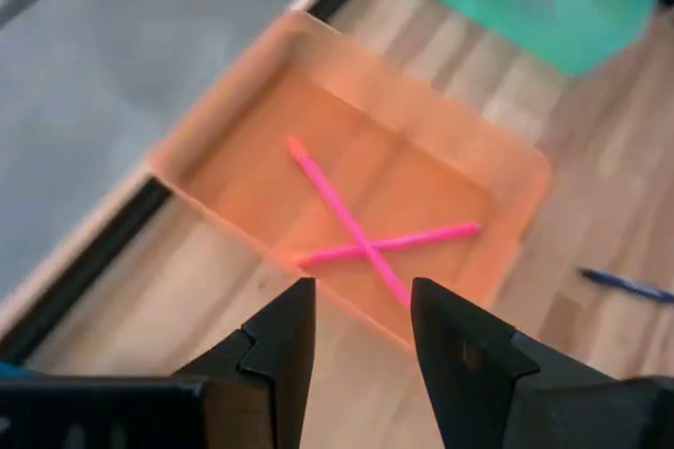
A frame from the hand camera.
Query: What advance is still needed to bring the fingertips level with the pink stick near (332, 198), in mm?
Result: 250 mm
Query: I'd like the distance from the camera to the orange bin near (426, 168). Measure in mm.
Result: 382 mm
Query: would 98 mm of forward travel leave the gripper short of the blue pen near (662, 297)
(Y/N)
Result: Y
Query: is it lined up with the pink stick near (332, 198) within 18 mm or not
(Y/N)
Result: N
Query: Is the orange bin near (426, 168) leftward or rightward of the gripper?
Result: right
